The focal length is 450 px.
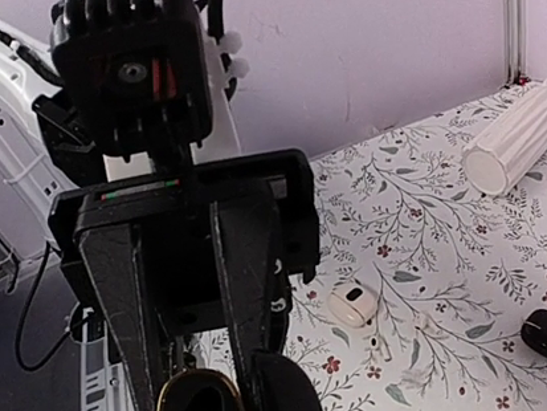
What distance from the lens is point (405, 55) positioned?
73.0 cm

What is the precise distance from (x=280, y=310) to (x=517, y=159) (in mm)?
491

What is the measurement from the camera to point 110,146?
0.124 m

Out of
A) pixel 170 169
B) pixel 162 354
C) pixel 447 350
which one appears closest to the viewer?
pixel 162 354

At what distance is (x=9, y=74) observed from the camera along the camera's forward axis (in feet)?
0.931

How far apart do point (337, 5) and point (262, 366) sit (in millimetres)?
657

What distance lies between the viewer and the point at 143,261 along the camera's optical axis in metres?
0.135

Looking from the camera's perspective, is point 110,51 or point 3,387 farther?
point 3,387

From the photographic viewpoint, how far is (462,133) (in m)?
0.669

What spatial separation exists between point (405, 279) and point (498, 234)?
133 mm

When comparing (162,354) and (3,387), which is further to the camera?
(3,387)

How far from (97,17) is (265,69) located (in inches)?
24.35

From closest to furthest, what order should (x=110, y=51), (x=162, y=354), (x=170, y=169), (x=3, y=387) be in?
(x=110, y=51)
(x=162, y=354)
(x=170, y=169)
(x=3, y=387)

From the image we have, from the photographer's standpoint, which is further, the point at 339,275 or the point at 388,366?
the point at 339,275

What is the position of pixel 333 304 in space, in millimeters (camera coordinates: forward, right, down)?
(482, 65, 107)

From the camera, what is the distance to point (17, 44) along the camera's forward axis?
30.3 centimetres

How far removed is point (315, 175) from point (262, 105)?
145 millimetres

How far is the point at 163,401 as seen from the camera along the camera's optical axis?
0.103 meters

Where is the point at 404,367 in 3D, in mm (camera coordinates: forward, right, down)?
(416, 130, 161)

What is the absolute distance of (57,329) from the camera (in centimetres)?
59.6

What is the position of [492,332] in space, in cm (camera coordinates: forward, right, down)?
(41.3, 22.4, 12.8)

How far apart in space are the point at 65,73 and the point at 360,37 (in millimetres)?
666

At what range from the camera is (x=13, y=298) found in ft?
2.239
